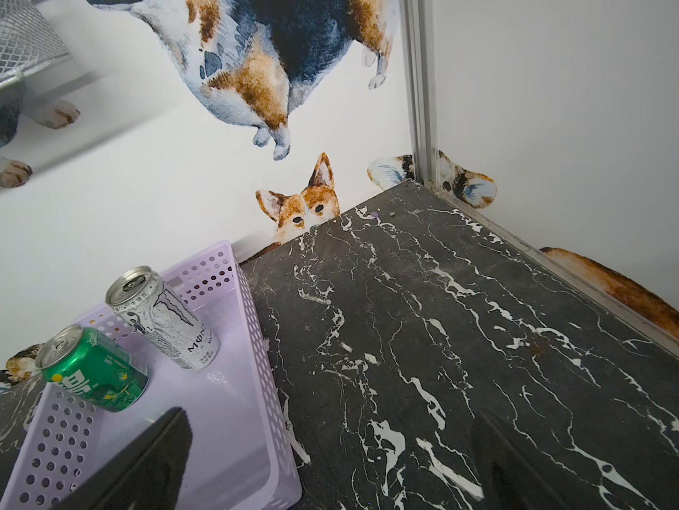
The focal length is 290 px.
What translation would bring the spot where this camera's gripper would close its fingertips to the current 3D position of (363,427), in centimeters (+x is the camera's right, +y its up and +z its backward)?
(2.7, -11.1, -19.3)

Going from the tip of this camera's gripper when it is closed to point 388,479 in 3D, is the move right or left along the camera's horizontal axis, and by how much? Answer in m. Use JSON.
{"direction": "right", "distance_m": 0.046}

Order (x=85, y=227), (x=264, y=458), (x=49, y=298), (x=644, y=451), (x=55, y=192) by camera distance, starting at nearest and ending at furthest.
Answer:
(x=644, y=451)
(x=264, y=458)
(x=55, y=192)
(x=85, y=227)
(x=49, y=298)

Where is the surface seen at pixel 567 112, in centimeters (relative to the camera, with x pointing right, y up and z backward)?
(25.4, 14.8, -32.8)

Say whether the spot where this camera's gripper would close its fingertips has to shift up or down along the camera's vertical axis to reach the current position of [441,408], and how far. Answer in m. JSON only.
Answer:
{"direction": "down", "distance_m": 0.089}

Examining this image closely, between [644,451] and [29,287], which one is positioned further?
[29,287]

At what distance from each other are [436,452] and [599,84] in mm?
367

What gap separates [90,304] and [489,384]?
623 millimetres

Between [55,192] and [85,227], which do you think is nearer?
[55,192]

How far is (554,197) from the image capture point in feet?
1.251

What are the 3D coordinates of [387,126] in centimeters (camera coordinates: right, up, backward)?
(8.6, 21.8, -52.6)

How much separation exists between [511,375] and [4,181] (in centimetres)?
64.8

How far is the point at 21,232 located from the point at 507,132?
2.306ft

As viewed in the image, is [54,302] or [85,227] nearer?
[85,227]

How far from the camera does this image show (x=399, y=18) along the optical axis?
0.445 m

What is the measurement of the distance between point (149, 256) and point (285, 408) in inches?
13.74

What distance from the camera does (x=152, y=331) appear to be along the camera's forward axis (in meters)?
0.320

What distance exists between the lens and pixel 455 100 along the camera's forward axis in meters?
0.461

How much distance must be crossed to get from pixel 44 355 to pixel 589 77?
2.178ft

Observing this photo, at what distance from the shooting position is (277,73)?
0.418 meters

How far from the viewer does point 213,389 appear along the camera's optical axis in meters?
0.364

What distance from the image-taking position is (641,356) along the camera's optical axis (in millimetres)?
267

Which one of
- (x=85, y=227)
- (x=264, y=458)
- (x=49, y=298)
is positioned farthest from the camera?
(x=49, y=298)

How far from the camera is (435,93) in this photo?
492mm

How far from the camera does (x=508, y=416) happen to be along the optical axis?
26.2cm

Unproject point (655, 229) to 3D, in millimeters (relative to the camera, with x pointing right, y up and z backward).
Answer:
(319, 24, -298)

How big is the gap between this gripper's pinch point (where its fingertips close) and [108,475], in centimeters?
6.0
